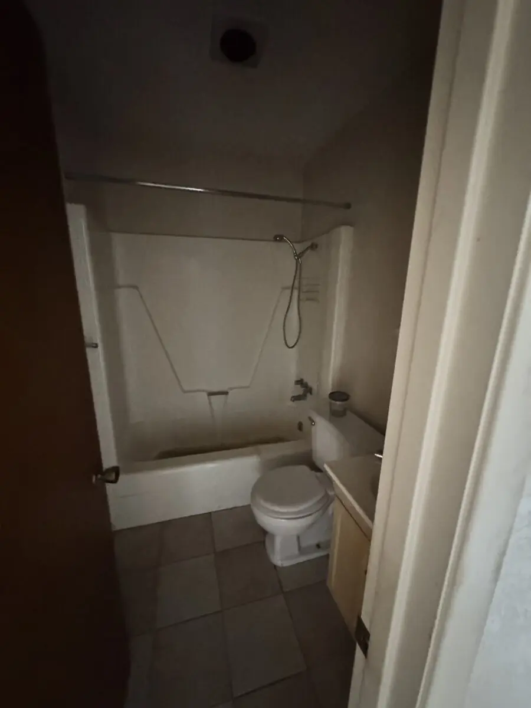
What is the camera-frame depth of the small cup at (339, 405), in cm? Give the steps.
Opposite edges: (339, 390), (339, 417)
Actual span across the line of sight ≈ 16.9 cm
Span in pixels = 417 - 390 = 27 px
Focal length ≈ 290 px
Distance = focal length × actual span / span in pixels = 290 × 16.9 / 27 = 181.5 cm
